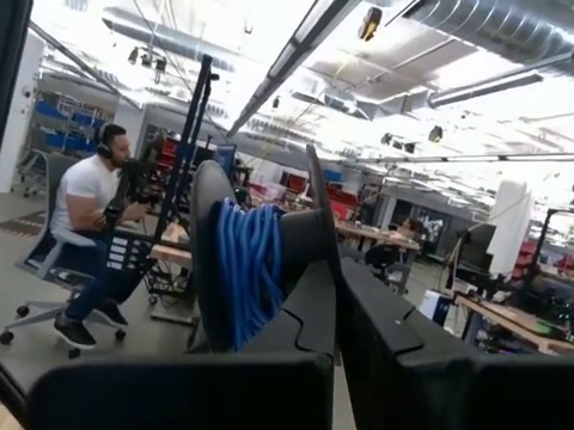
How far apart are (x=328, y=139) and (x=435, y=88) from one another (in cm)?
157.3

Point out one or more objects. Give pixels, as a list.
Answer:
- cords [248,281]

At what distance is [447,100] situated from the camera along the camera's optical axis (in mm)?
4277

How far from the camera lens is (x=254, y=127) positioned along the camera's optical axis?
17.781 ft

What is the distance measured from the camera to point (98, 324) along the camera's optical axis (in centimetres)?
260.0

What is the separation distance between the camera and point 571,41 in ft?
8.186

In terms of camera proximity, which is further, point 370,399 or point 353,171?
point 353,171

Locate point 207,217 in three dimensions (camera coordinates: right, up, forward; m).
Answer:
(-0.025, -0.001, 0.124)

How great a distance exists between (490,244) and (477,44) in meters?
1.898

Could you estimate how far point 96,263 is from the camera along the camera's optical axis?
85.29 inches

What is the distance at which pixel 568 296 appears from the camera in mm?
3161

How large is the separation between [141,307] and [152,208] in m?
1.143

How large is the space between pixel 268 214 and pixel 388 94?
17.996 feet

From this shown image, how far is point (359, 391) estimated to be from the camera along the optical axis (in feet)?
0.251

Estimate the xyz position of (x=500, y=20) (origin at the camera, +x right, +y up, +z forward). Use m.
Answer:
(1.386, 1.261, 2.425)

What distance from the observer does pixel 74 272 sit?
218.9 centimetres

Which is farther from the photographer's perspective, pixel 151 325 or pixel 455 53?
pixel 455 53

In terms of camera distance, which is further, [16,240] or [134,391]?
[16,240]
